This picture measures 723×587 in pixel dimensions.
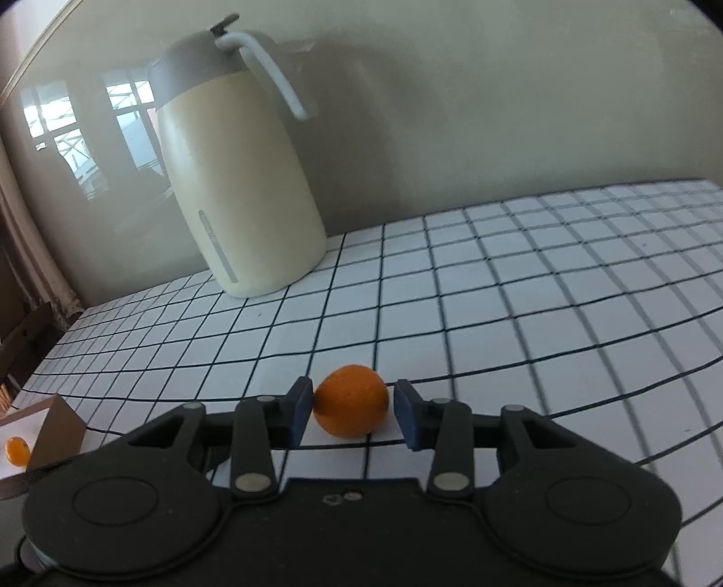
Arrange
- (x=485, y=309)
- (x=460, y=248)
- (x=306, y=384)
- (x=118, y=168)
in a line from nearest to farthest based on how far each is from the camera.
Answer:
1. (x=306, y=384)
2. (x=485, y=309)
3. (x=460, y=248)
4. (x=118, y=168)

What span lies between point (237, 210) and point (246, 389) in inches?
6.22

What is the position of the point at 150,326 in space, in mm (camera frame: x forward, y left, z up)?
(361, 252, -25)

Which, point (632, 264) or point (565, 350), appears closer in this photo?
point (565, 350)

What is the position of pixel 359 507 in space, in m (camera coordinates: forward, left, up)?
(0.051, -0.001, -0.035)

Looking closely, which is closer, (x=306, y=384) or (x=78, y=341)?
(x=306, y=384)

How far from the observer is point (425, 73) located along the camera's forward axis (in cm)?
30.8

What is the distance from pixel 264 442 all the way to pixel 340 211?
0.378m

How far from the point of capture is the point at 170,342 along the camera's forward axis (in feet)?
1.031

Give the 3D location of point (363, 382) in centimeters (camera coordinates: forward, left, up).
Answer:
(13.5, -0.4, -3.1)

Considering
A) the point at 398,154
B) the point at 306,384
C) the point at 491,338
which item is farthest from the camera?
the point at 398,154

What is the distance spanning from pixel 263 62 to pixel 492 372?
291 mm

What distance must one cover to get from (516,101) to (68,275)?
34.09 inches

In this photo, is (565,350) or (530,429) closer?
(530,429)

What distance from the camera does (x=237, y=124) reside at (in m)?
0.252

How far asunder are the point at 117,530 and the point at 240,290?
0.308 metres

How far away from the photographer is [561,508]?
43mm

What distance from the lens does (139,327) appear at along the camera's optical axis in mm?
373

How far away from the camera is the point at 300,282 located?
33.2cm

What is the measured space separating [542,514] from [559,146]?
0.429m

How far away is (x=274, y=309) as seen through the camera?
307 mm

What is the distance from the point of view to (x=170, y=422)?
78 millimetres

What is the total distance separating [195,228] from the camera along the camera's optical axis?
303 mm
